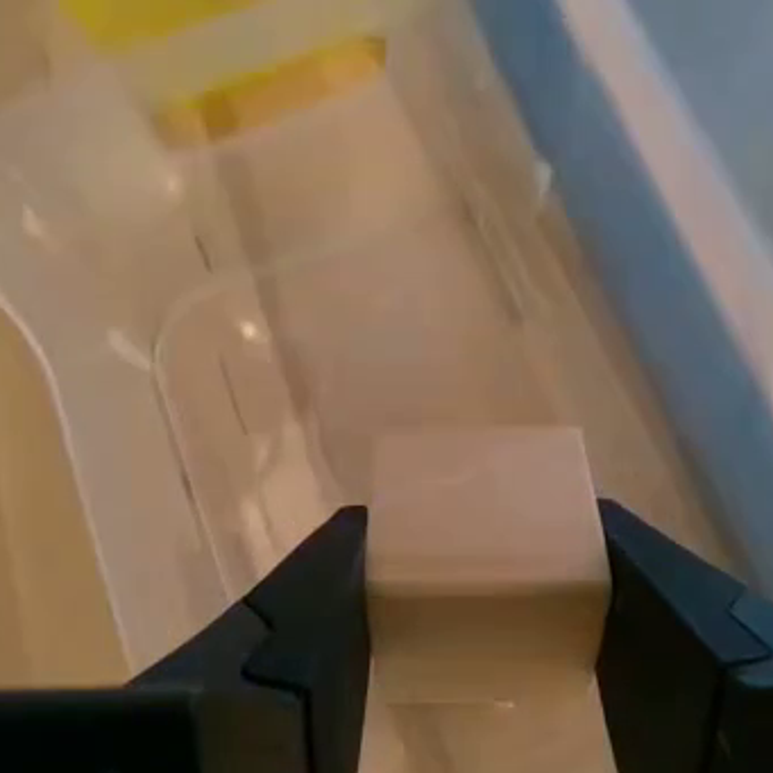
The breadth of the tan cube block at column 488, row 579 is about twenty-nine millimetres.
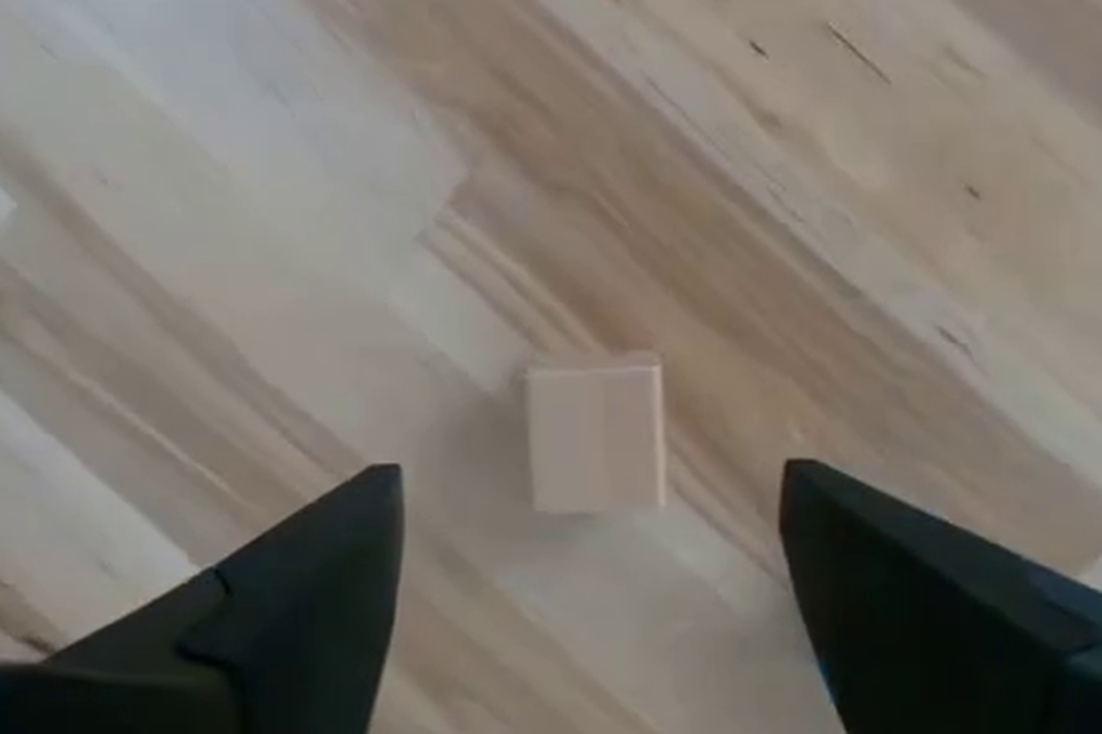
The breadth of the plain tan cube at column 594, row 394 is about twenty-seven millimetres.
